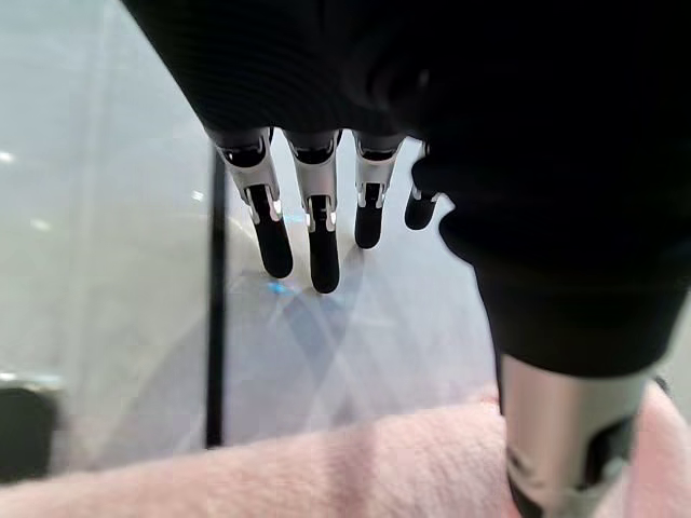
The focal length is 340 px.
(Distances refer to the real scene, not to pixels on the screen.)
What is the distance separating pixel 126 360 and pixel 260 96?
101mm

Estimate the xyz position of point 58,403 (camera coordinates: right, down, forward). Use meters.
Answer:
(-0.094, 0.039, 0.107)

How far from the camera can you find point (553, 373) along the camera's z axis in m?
0.071

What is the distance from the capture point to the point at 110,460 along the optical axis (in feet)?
0.360

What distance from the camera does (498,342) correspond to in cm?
7.9

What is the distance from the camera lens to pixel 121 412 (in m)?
0.114

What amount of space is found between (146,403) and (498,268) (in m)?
0.123

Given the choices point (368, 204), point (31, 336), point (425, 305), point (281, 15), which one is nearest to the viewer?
point (281, 15)

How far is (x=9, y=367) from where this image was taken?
0.338ft

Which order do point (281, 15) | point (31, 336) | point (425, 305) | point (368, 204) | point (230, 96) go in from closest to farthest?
point (281, 15) < point (230, 96) < point (31, 336) < point (368, 204) < point (425, 305)

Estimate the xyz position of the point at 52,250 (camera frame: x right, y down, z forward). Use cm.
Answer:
(-10.3, -1.0, 11.5)

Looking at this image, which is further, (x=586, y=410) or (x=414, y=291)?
(x=414, y=291)

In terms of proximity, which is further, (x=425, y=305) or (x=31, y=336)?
(x=425, y=305)

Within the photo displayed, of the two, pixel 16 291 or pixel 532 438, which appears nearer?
pixel 532 438

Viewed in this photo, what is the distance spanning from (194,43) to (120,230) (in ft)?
0.304

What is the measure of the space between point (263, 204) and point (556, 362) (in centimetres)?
10.7

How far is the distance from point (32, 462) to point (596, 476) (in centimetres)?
15.7

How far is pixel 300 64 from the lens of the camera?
0.203ft

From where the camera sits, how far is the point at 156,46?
0.204ft

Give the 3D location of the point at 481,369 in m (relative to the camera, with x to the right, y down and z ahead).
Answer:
(0.079, 0.055, 0.209)

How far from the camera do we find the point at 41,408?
0.343 ft

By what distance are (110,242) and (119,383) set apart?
0.051 metres

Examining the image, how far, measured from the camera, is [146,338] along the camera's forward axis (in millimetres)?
123
